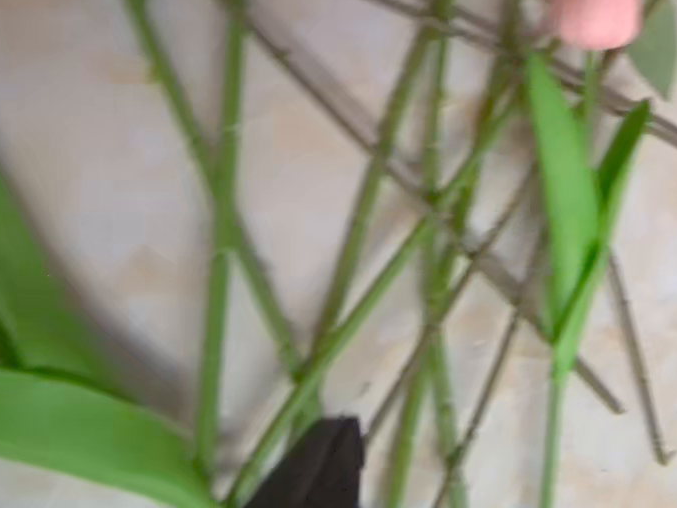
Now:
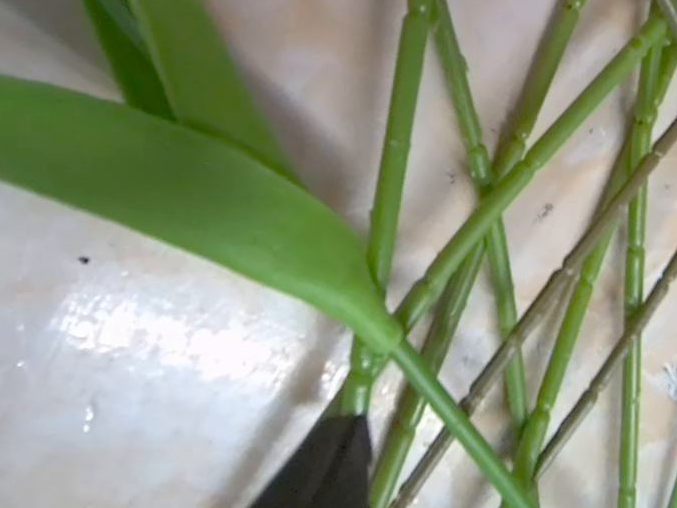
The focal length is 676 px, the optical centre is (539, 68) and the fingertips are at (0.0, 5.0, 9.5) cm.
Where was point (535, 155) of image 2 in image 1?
[337, 339]
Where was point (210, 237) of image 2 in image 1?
[55, 452]
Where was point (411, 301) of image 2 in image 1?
[238, 484]
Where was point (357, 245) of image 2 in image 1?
[187, 444]
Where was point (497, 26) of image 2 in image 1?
[300, 249]
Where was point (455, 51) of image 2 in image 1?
[261, 273]
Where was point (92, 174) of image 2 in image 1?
out of view
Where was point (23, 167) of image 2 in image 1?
out of view
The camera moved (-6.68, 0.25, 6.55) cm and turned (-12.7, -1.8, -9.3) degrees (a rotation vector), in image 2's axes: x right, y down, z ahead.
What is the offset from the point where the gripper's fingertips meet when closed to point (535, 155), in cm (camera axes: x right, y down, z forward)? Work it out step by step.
In image 1: (337, 339)
Lens distortion: small
With the camera's turn undone = (337, 339) rotated by (12.7, 1.8, 9.3) degrees = (344, 144)
Shift in x = 344 − 535 = -191 px
Pixels from centre = 344 − 539 = -195 px
Depth = (focal length × move right − pixels from centre × move ahead) / shift = (676 × (-6.68) − (-195) × 6.55) / (-191) = (-4515.68 − (-1277.25)) / (-191) = -3238.43 / (-191) = 17.0 cm
Right of the camera = (x − centre x) × depth / focal length = (535 − 539) × 17.0 / 676 = -0.1 cm
Down from the camera = (y − centre y) × depth / focal length = (155 − 68) × 17.0 / 676 = 2.2 cm
Offset = (right, down, depth) − fingertips = (-0.1, 2.2, 17.0) − (0.0, 5.0, 9.5) = (-0.1, -2.8, 7.5) cm
Between the fingers? no
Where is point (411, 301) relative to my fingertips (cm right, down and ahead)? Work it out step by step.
In image 1: (238, 484)
Lens distortion: small
With the camera's turn undone = (238, 484) rotated by (12.7, 1.8, 9.3) degrees = (244, 251)
Shift in x = 244 − 411 = -167 px
Pixels from centre = 244 − 539 = -295 px
Depth = (focal length × move right − pixels from centre × move ahead) / shift = (676 × (-6.68) − (-295) × 6.55) / (-167) = (-4515.68 − (-1932.25)) / (-167) = -2583.43 / (-167) = 15.5 cm
Right of the camera ≈ -2.9 cm
Down from the camera ≈ 5.0 cm
Offset = (right, down, depth) − fingertips = (-2.9, 5.0, 15.5) − (0.0, 5.0, 9.5) = (-2.9, 0.0, 6.0) cm
Between the fingers? no
